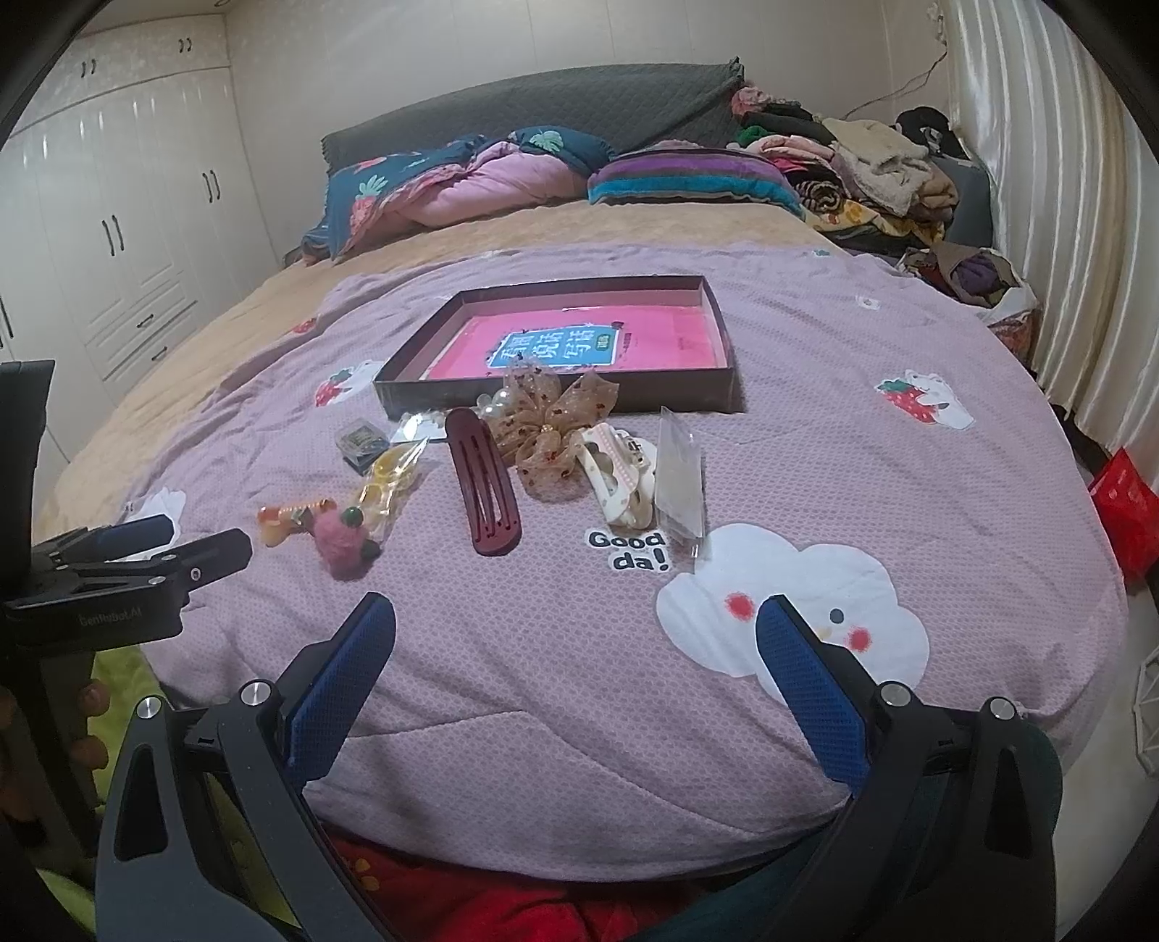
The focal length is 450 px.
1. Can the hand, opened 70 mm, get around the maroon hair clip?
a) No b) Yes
b
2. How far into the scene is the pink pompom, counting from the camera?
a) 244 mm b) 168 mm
a
